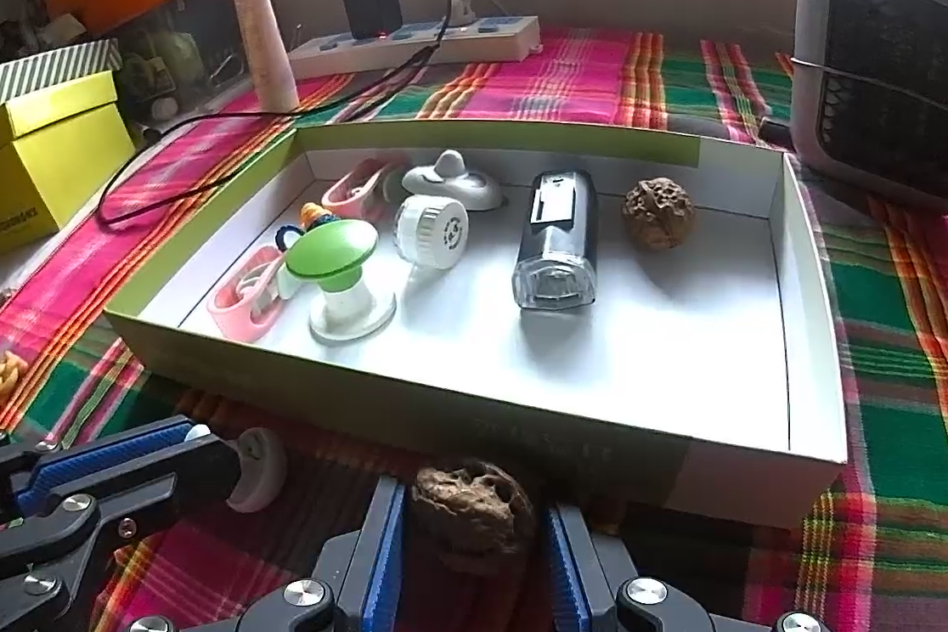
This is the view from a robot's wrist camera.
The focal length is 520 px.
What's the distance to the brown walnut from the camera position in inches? 4.1 inches
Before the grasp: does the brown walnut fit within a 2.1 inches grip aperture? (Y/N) Y
